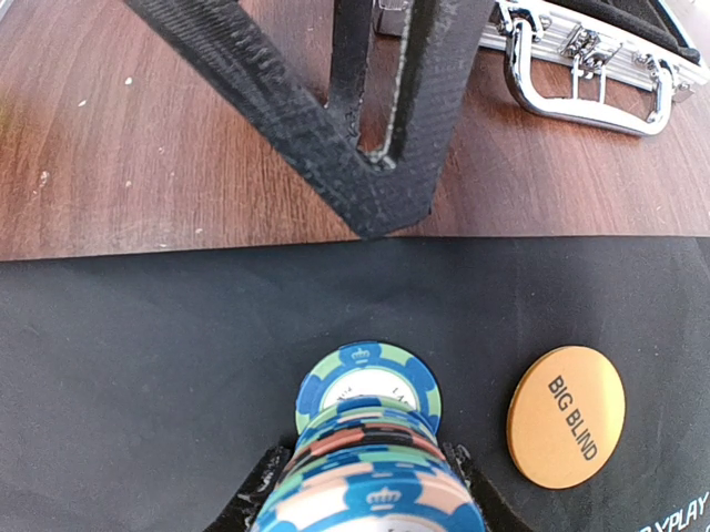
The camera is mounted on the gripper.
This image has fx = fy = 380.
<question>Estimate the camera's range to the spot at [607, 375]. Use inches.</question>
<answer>Approx. 4.2 in</answer>
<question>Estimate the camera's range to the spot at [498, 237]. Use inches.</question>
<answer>Approx. 4.6 in</answer>
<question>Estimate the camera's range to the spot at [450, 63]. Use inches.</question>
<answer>Approx. 2.1 in</answer>
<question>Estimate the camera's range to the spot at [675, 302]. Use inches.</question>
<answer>Approx. 4.8 in</answer>
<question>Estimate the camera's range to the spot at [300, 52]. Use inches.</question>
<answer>Approx. 5.3 in</answer>
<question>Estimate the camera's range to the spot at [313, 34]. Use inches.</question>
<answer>Approx. 5.4 in</answer>
